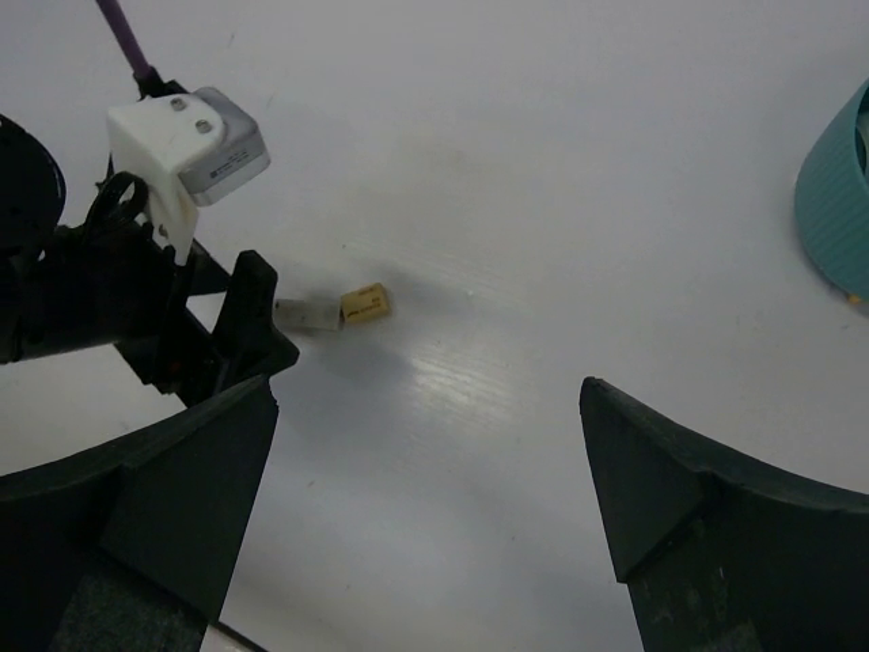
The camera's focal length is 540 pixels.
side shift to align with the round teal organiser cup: right: 0.224 metres
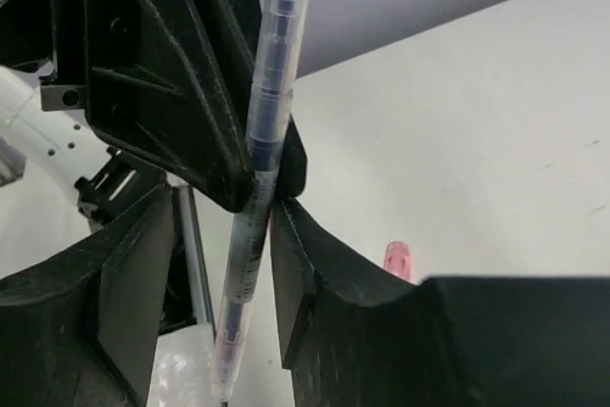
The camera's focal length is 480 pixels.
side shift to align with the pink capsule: right: 0.158 metres
